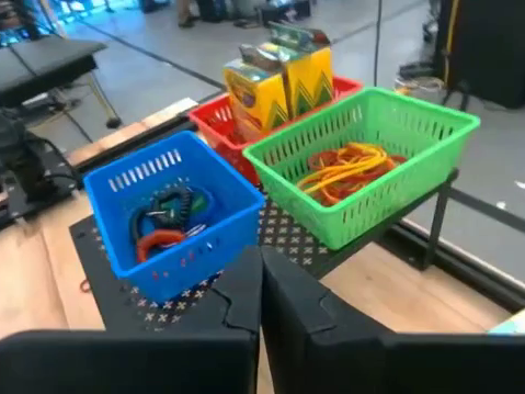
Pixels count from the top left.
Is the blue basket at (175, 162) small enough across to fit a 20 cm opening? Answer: Yes
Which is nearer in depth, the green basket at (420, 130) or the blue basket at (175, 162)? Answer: green basket
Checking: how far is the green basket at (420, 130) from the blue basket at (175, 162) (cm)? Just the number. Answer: 23.0
